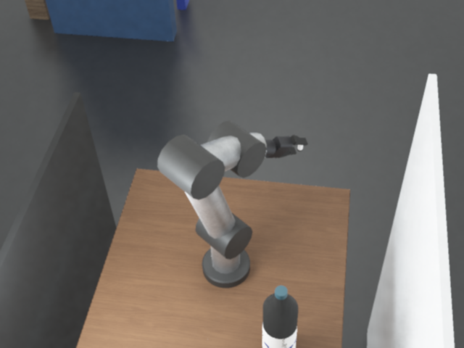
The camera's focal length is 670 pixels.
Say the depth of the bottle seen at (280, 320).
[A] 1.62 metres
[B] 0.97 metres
[A]
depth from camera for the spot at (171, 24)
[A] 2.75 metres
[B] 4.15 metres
[B]
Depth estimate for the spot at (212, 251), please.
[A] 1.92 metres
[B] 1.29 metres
[A]
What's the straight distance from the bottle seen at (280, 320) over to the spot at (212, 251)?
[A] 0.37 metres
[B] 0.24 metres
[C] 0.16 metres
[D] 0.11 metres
[A]
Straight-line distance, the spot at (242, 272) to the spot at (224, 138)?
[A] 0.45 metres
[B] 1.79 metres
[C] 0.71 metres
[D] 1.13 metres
[A]
